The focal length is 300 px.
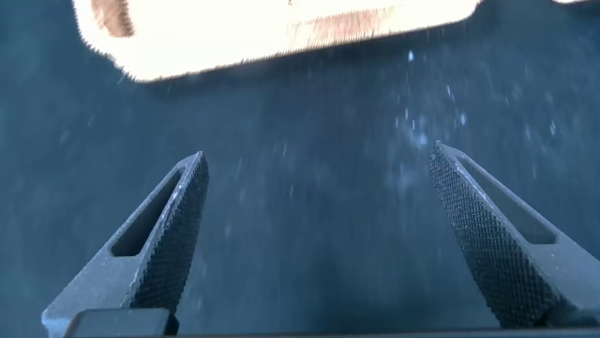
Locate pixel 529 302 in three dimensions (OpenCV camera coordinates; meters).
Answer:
(0.055, 0.032, 0.070)

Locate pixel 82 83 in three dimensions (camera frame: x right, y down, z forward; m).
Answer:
(-0.224, -0.089, 0.317)

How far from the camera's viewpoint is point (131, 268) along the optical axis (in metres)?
0.071

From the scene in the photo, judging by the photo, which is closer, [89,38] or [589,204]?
[89,38]

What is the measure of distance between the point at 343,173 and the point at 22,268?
33.5 cm

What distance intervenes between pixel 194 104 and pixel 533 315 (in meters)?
0.315

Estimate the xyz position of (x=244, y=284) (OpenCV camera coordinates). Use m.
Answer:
(-0.050, 0.118, 0.305)

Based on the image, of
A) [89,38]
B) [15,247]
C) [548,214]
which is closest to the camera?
[89,38]

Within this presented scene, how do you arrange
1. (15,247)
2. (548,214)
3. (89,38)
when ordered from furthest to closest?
(548,214)
(15,247)
(89,38)

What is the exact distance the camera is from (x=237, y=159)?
31.7 cm

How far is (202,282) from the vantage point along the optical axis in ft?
0.994

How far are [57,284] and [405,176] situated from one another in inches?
14.55

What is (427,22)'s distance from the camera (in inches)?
12.94

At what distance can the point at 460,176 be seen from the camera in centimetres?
9.7

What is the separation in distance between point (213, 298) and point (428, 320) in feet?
0.728

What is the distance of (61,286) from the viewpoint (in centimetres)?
29.6

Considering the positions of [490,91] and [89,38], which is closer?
[89,38]

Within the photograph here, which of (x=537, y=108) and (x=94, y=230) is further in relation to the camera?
(x=537, y=108)

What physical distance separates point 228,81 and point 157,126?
0.088m

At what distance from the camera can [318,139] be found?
32.3cm

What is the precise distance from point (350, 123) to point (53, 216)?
12.54 inches

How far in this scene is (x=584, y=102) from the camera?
0.341 m

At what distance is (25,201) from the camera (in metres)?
0.302
